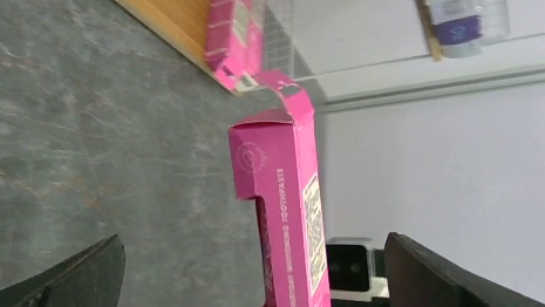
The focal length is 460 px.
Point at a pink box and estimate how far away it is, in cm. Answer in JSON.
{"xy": [226, 39], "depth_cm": 50.0}
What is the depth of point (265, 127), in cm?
20.0
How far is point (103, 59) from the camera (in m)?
0.385
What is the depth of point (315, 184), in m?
0.224
